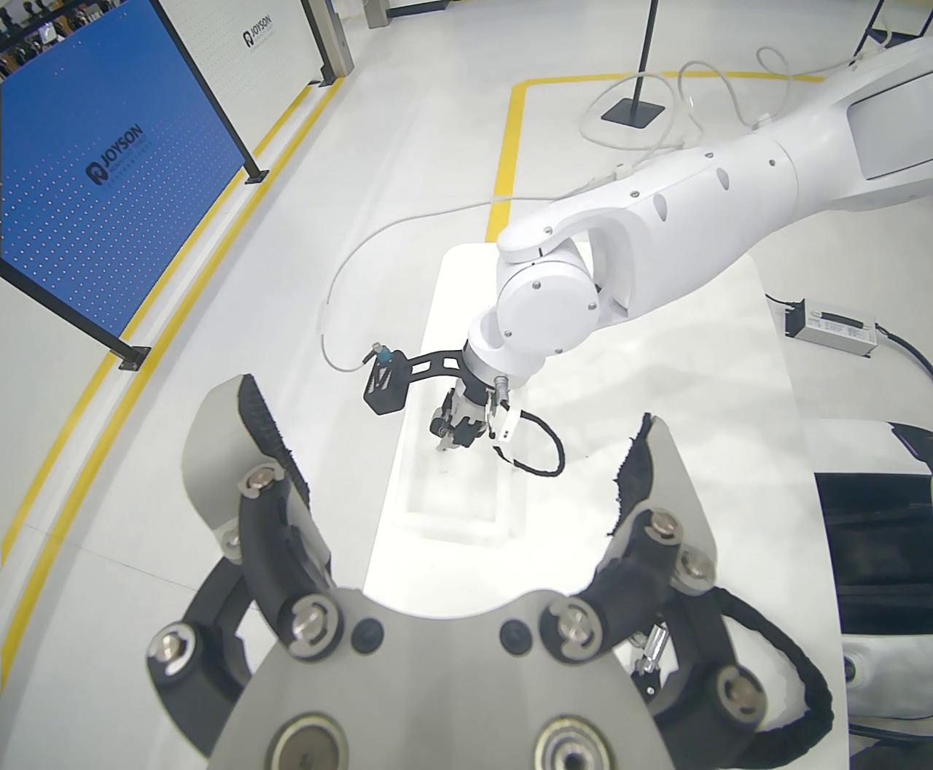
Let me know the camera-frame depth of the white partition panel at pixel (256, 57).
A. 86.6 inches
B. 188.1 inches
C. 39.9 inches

A

